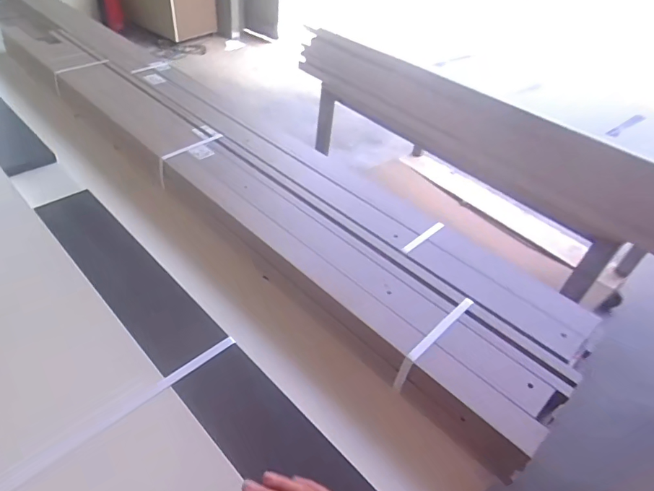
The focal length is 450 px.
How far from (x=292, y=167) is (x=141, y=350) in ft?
1.675

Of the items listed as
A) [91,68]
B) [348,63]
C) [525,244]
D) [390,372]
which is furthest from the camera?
[525,244]

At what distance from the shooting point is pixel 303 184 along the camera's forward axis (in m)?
0.883

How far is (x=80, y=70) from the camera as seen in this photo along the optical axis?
44.50 inches

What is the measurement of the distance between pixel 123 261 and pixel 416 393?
46.8cm

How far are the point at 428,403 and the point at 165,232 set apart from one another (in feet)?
2.007

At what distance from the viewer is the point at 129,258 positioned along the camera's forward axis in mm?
660

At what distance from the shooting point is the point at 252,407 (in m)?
0.517

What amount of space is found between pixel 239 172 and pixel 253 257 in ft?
0.688

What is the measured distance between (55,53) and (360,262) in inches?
42.61

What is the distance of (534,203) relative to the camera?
1.589 metres

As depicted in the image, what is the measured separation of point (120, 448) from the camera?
0.459m

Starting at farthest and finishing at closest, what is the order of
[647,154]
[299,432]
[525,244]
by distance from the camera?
[525,244], [647,154], [299,432]

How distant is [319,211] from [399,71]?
102.1 centimetres

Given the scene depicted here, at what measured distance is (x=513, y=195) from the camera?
167.4 centimetres

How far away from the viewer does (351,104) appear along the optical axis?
1952 millimetres

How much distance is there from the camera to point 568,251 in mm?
2081

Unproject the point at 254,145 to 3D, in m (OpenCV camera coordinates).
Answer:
(-0.162, -0.220, 0.975)

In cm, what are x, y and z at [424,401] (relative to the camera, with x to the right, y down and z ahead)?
(12.8, 20.9, 60.8)

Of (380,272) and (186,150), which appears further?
(186,150)

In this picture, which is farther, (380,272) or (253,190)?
(253,190)

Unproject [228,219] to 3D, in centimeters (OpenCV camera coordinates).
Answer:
(-17.8, -4.6, 78.8)

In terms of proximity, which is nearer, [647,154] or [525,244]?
[647,154]
